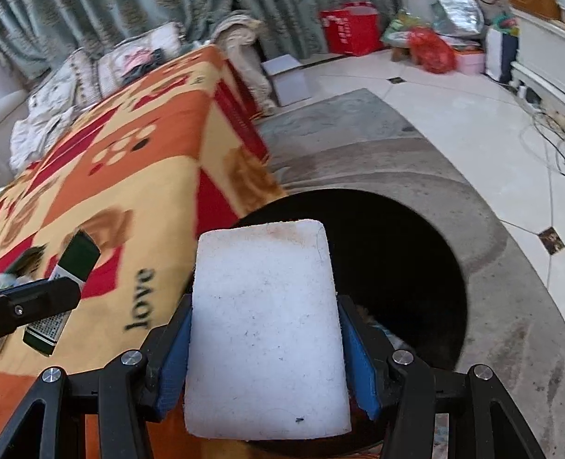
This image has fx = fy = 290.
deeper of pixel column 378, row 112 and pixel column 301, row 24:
pixel column 301, row 24
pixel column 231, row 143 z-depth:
0.502 meters
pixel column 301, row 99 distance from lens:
1.396 meters
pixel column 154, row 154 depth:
0.361 meters
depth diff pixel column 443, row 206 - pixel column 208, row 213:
0.432 meters
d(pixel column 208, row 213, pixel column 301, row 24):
2.011 meters
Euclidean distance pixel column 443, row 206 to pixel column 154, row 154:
0.758 meters
